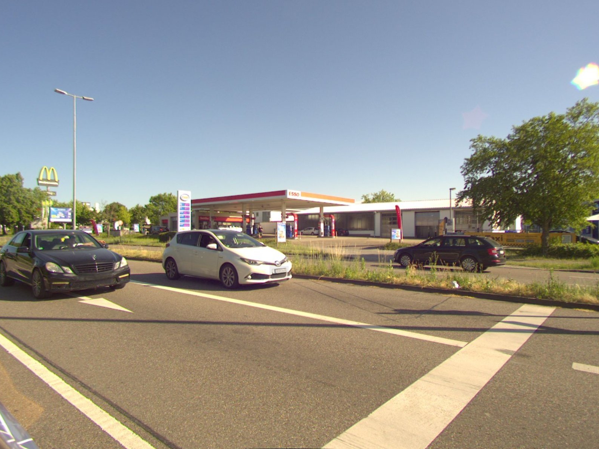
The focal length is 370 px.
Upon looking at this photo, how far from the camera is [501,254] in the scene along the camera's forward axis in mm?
14366

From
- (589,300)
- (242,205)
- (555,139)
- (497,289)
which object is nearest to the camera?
(589,300)

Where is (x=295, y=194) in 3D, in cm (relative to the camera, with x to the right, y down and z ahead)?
(-56, -368, 4706)

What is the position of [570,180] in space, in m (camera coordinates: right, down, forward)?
(14.78, -2.36, 20.78)

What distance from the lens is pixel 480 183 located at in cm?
2326

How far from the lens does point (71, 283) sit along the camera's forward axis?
8565mm

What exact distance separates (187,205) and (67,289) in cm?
3890

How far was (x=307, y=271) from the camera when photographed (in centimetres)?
1146

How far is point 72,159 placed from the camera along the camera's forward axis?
2450 cm

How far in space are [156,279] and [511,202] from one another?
2159cm

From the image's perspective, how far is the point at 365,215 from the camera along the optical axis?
215ft

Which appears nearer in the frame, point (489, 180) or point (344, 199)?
point (489, 180)

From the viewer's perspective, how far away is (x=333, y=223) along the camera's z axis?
2219 inches

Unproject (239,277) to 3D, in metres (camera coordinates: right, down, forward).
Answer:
(-1.44, 1.23, 8.87)

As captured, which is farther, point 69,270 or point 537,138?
point 537,138

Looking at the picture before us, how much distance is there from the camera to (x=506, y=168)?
83.5 feet

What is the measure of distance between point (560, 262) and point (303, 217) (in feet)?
185

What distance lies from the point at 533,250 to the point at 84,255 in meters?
14.6

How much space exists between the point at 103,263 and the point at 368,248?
28.6 m

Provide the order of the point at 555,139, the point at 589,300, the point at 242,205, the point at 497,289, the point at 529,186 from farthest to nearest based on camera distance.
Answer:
1. the point at 242,205
2. the point at 529,186
3. the point at 555,139
4. the point at 497,289
5. the point at 589,300

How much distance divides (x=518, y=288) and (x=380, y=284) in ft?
9.77

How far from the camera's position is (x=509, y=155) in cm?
2212

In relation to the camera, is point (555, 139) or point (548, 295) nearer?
point (548, 295)
